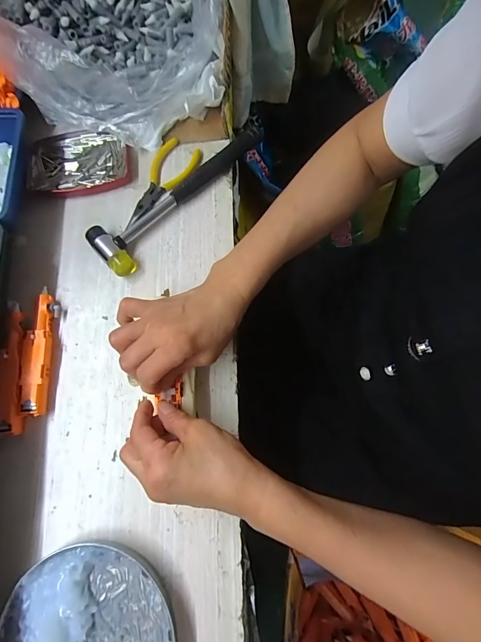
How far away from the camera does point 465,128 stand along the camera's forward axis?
0.234 m

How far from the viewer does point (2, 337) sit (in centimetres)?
34.7

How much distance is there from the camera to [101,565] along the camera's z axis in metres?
0.308

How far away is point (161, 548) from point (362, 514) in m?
0.174

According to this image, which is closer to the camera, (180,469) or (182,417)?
(180,469)

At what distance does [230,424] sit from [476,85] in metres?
0.305

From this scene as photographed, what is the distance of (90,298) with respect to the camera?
1.235ft

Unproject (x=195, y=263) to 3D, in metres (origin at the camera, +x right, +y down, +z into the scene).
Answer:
(-0.051, -0.064, 0.382)

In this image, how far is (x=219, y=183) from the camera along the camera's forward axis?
1.320 ft

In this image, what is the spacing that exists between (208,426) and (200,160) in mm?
310

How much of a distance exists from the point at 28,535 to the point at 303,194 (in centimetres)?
40.3

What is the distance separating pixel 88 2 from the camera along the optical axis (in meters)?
0.407

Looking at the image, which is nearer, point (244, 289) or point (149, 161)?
point (244, 289)

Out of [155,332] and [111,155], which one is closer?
[155,332]

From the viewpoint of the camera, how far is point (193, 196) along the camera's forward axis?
1.300 feet

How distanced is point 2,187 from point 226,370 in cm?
33.2

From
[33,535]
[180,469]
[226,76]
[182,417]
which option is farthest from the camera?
[226,76]

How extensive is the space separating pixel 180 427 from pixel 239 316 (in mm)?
102

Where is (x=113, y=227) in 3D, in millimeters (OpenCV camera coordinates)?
(-148, -110, 397)

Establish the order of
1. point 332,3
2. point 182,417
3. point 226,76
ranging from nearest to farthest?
point 182,417, point 226,76, point 332,3

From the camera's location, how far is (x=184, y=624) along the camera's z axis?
11.73 inches

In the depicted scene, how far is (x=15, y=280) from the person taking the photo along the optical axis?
1.236 ft

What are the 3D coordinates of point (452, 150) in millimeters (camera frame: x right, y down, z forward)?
(146, -120, 252)
